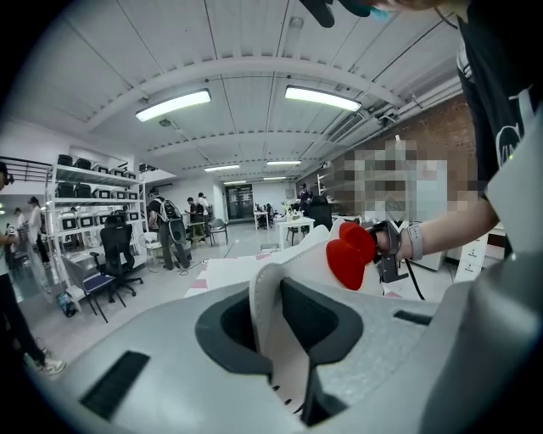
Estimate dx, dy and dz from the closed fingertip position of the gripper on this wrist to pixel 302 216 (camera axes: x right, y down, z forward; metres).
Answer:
(0.537, -0.034, 2.224)

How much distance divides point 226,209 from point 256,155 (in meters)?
2.340

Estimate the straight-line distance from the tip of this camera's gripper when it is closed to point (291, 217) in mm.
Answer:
2086

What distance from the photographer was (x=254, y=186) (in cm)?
487.8

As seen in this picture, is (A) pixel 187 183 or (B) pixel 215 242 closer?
(B) pixel 215 242

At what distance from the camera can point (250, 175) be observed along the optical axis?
4.745m

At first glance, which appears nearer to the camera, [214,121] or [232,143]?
[214,121]

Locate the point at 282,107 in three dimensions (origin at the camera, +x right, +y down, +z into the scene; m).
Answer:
(0.191, -2.089, 2.034)

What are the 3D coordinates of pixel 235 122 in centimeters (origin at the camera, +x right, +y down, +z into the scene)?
(-82.2, -204.5, 239.4)

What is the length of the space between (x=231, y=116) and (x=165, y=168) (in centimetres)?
324.5

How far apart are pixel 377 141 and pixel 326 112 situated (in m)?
1.430

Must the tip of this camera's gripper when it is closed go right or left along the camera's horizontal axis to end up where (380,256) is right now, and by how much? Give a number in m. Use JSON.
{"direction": "right", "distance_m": 0.184}

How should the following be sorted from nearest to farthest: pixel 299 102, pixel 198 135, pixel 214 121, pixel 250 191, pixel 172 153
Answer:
pixel 299 102 → pixel 214 121 → pixel 198 135 → pixel 172 153 → pixel 250 191

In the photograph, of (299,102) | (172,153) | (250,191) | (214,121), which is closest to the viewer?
(299,102)

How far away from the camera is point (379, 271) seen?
0.178 meters

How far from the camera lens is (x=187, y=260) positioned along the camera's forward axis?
7.496 feet

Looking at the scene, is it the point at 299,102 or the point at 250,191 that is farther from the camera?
the point at 250,191

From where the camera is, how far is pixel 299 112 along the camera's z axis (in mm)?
2192

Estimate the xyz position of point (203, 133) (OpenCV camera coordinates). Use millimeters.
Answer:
(-1689, -1993, 2576)

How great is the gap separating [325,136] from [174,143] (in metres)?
4.124

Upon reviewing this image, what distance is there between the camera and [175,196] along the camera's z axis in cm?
443.2

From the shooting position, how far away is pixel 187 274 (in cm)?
203.4

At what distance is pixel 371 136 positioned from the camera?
2.345m

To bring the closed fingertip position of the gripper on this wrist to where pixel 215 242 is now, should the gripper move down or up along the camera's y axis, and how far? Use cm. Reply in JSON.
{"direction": "down", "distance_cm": 81.2}

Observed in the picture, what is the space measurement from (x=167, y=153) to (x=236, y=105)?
2.605m

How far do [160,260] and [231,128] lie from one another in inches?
143.63

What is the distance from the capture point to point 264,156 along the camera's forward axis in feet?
14.899
